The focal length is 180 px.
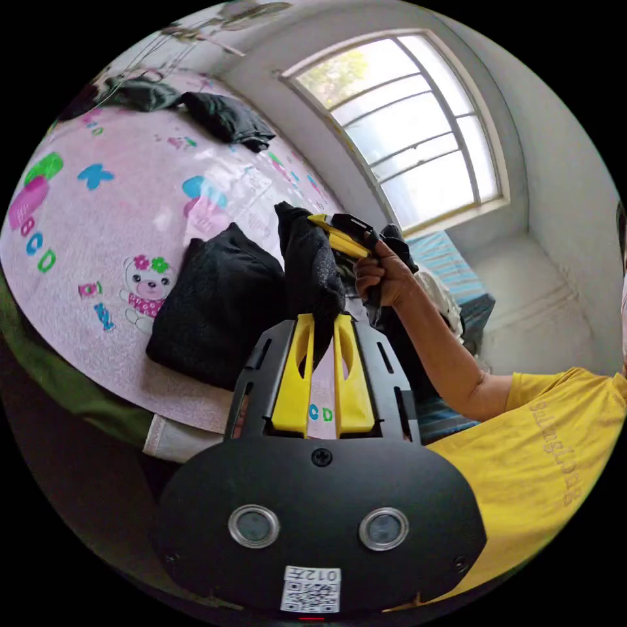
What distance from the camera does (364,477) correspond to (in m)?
0.04

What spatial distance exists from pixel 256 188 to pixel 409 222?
6.974 feet

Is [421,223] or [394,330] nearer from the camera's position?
[394,330]

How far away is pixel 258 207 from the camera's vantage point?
0.45 m

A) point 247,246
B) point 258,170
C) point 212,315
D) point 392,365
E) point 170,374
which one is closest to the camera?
point 392,365

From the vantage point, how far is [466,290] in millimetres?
1119

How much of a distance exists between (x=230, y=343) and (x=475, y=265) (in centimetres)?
259.6

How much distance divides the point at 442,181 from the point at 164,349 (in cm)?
254.5

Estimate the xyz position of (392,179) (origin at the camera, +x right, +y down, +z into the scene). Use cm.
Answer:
(82.0, -149.4, 153.5)

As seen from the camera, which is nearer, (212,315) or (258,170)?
(212,315)

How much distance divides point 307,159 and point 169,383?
1901 millimetres

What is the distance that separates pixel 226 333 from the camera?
24.0cm

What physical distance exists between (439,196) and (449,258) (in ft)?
3.07

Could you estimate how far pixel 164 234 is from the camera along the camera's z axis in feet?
0.68

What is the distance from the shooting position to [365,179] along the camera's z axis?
1400 mm

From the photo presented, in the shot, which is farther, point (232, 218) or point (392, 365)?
point (232, 218)

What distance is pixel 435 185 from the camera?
58.11 inches

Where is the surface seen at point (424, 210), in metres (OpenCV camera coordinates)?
(1.308, -1.303, 1.764)

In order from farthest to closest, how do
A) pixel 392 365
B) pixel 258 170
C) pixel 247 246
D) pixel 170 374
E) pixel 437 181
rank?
pixel 437 181 → pixel 258 170 → pixel 247 246 → pixel 170 374 → pixel 392 365

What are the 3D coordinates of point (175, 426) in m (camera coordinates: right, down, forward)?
(-0.158, 0.121, 0.147)

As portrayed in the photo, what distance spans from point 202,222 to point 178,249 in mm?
88

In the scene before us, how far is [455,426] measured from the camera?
0.80 metres

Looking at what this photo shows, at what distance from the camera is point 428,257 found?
4.984 feet
